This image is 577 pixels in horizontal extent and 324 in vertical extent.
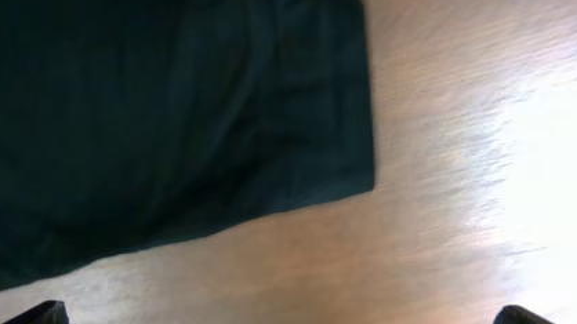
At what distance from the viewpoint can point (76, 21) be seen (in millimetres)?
198

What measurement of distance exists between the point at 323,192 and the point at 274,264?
5.6 cm

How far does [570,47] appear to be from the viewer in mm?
196

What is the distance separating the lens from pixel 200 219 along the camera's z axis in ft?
0.79

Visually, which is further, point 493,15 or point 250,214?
point 250,214

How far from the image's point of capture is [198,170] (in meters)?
0.23

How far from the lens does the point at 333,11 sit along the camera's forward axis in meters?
0.19

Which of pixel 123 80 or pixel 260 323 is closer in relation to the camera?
pixel 123 80

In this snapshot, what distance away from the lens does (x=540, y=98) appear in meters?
0.21

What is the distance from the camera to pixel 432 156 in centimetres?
22.2

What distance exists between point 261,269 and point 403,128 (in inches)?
4.46

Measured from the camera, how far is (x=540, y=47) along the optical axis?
196mm

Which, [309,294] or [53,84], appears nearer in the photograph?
[53,84]

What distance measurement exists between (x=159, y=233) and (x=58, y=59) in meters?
0.10

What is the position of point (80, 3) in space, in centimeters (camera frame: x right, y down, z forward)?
(-9.2, -7.0, 19.5)

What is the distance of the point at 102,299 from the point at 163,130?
0.415 feet

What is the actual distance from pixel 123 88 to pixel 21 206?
0.10 m

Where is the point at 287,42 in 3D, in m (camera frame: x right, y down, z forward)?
(0.000, -0.053, 0.199)

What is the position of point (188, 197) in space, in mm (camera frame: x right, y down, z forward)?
(-53, 19, 236)

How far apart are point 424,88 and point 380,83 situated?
2.1cm

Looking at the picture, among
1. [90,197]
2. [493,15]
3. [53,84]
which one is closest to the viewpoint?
[493,15]

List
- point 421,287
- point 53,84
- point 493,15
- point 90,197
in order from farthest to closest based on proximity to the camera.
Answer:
point 421,287 > point 90,197 > point 53,84 > point 493,15

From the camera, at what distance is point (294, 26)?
0.20 metres
